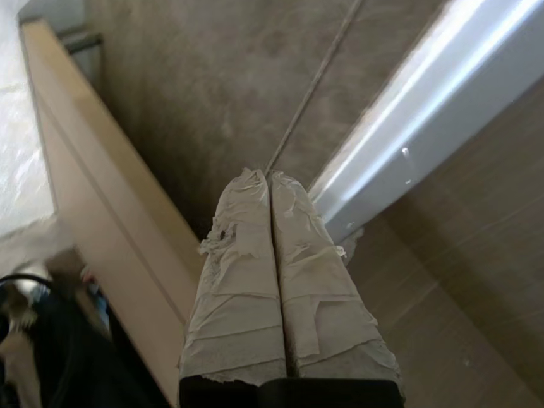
[request] What distance is the spot at pixel column 513, row 214 from the camera at (centimeters)? Just the number.
[reply] 131.0
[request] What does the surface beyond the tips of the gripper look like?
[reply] It is a dull, mottled grey-brown surface with a thin line running across it.
[request] The light wood board located at column 98, row 189 or the spot at pixel column 412, row 66: which one is nearer the camera?
[reply] spot at pixel column 412, row 66
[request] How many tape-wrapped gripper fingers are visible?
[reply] Two fingers
[request] Report the depth value at the spot at pixel column 201, row 208. In centimeters, please. Just the number.
[reply] 74.8
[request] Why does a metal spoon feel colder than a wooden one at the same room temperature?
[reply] Metal conducts heat away from your hand faster than wood does.
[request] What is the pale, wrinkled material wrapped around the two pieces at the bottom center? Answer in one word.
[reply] Tape
[request] Need the farther of the spot at pixel column 406, row 100 and the spot at pixel column 448, row 31 from the camera.
[reply] spot at pixel column 406, row 100
